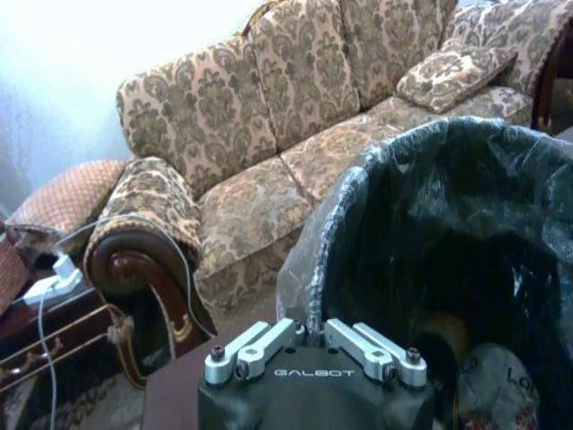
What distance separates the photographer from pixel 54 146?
1660 millimetres

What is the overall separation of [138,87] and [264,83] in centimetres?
64.3

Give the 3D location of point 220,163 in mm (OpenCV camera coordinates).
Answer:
(-378, -225, 1589)

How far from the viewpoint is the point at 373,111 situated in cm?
170.4

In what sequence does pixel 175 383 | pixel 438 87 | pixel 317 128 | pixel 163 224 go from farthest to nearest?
pixel 317 128
pixel 438 87
pixel 163 224
pixel 175 383

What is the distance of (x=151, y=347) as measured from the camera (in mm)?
1300

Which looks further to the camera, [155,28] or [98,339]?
[155,28]

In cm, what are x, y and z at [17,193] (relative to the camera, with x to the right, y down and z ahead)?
(-158.3, -11.0, 167.8)

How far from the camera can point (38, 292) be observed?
116.5cm

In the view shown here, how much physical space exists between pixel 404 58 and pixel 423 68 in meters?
0.165

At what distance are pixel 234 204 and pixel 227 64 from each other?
23.57 inches

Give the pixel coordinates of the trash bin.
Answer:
(359,224)

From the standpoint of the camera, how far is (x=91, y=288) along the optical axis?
1164 mm

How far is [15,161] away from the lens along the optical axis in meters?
1.630

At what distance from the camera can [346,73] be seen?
5.522 feet

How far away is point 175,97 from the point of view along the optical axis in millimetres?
1499

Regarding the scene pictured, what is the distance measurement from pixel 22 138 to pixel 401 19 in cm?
219.7

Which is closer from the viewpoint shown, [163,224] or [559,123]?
[163,224]
